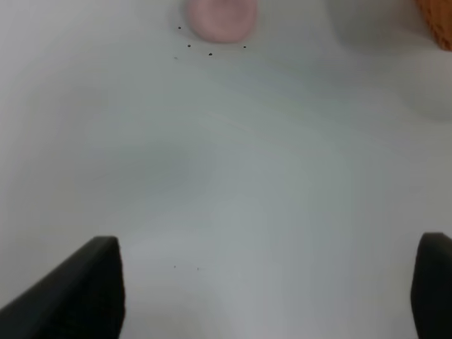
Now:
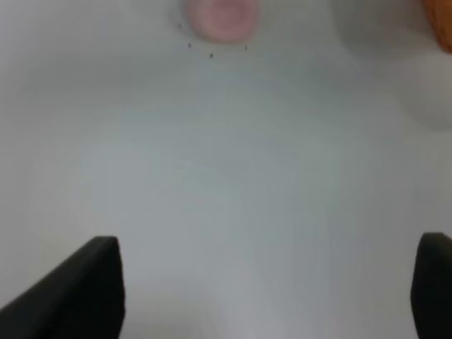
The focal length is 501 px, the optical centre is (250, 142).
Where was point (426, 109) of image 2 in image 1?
[427, 101]
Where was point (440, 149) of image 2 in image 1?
[443, 138]
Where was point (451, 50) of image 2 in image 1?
[448, 45]
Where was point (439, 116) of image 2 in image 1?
[440, 107]
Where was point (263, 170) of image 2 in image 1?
[262, 160]
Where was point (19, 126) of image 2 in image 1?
[16, 119]
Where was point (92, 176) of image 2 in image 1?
[88, 166]
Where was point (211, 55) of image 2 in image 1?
[210, 54]
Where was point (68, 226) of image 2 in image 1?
[61, 215]
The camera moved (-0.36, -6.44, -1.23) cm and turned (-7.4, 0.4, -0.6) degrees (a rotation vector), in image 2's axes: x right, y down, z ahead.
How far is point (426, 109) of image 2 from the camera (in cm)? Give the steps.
Match in image 1: (427, 101)
Lens distortion: small
With the camera's turn undone = (427, 101) rotated by (7.4, -0.4, 0.6) degrees = (427, 37)
Parallax in y = 37 - 109 = -72 px
Pixels from centre = 37 - 142 = -105 px
Depth = (focal length * move down - pixels from centre * move ahead) / parallax = (501 * (-6.44) - (-105) * (-1.23)) / (-72) = (-3226.44 - 129.15) / (-72) = -3355.59 / (-72) = 46.6 cm
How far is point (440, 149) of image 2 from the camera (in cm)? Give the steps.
Match in image 1: (443, 138)
Lens distortion: small
With the camera's turn undone = (443, 138) rotated by (7.4, -0.4, 0.6) degrees = (441, 75)
Parallax in y = 75 - 149 = -74 px
Pixels from centre = 75 - 142 = -67 px
Depth = (focal length * move down - pixels from centre * move ahead) / parallax = (501 * (-6.44) - (-67) * (-1.23)) / (-74) = (-3226.44 - 82.41) / (-74) = -3308.85 / (-74) = 44.7 cm
